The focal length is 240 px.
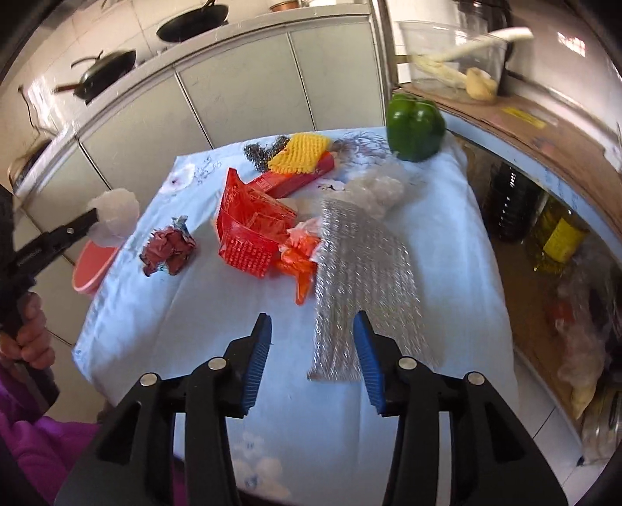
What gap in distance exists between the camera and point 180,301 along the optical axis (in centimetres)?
22.6

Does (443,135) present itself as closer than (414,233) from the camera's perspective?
No

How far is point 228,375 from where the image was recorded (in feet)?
0.242

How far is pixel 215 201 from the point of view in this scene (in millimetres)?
320

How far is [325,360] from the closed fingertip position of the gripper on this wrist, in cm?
3.1

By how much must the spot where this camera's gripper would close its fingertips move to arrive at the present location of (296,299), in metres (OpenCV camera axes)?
(-0.014, -0.002, 0.065)

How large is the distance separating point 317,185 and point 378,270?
154mm

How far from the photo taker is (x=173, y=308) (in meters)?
0.221

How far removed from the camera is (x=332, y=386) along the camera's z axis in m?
0.150

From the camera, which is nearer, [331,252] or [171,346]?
[331,252]

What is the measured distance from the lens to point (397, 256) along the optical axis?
0.189 metres

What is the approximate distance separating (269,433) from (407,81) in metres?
0.600

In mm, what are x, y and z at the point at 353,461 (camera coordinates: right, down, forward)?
(27, 134, 113)

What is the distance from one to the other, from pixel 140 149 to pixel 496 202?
1094mm

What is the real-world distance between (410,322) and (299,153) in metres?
0.228

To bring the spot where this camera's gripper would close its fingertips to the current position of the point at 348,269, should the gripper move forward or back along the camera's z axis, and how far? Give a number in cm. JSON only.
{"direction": "forward", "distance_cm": 3.9}

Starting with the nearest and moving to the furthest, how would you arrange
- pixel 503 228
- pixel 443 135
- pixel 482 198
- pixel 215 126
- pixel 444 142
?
pixel 443 135 < pixel 444 142 < pixel 503 228 < pixel 482 198 < pixel 215 126

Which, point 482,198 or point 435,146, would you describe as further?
point 482,198

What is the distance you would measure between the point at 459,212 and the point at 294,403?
22.9cm

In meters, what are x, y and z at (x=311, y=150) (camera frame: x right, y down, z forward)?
(-0.001, -0.131, 0.276)

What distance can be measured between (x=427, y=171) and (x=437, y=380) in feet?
0.866

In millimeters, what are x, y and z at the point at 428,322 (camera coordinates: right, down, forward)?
(88, 49, 160)

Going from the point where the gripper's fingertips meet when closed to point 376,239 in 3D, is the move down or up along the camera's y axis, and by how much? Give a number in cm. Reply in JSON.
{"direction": "up", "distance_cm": 5.1}

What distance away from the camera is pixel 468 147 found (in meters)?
0.449

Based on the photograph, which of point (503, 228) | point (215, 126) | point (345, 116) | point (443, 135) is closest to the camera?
point (443, 135)

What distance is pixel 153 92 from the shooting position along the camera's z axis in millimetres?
481

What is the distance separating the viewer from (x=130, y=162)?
0.582 m
